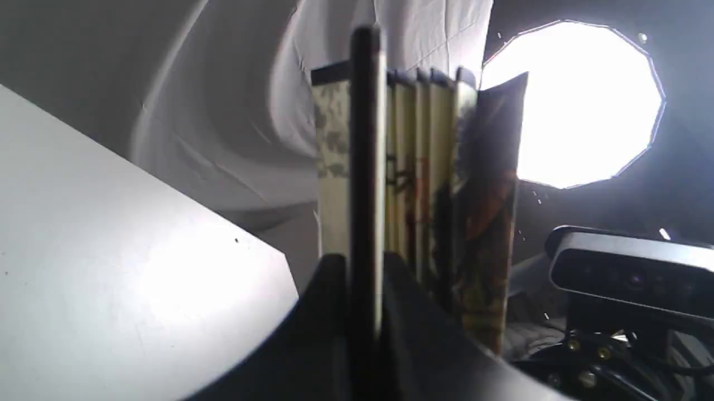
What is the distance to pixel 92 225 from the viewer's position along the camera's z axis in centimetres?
32.4

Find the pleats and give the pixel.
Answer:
[423, 167]

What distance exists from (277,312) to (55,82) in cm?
84.5

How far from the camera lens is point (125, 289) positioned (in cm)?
32.7

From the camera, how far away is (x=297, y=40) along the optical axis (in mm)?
1467

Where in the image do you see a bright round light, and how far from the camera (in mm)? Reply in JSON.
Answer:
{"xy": [568, 106], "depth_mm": 2375}

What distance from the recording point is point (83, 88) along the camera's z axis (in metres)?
1.161

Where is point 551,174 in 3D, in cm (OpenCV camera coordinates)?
(95.5, 1.4, 240.2)

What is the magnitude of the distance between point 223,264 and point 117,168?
0.531 ft

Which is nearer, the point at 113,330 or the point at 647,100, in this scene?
the point at 113,330

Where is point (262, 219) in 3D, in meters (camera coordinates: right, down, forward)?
(-0.385, 0.209, 2.176)

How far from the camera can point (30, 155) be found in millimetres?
295

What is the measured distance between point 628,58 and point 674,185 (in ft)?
4.757

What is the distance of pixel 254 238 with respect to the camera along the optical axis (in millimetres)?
643

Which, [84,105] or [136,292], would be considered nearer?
[136,292]

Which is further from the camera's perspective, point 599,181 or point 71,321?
point 599,181

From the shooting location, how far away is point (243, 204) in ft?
6.657

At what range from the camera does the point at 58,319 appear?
0.259 meters

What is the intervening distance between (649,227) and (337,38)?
3065 millimetres
